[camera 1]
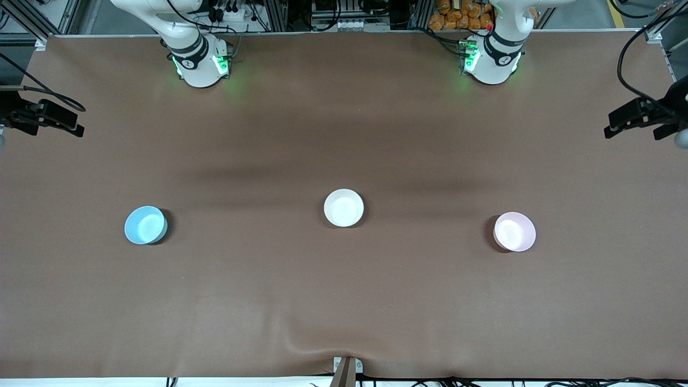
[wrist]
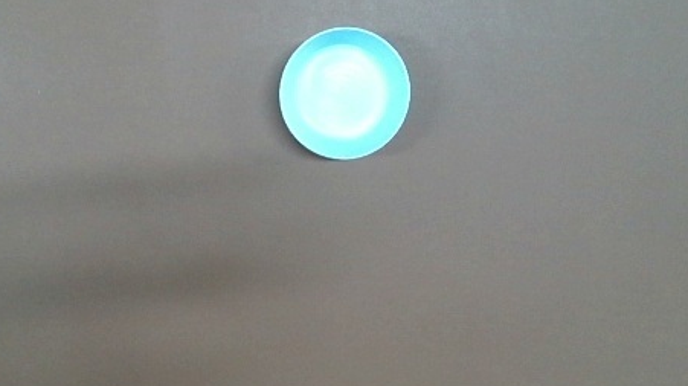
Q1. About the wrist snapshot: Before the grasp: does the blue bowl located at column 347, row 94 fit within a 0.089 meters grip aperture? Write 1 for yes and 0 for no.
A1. 0

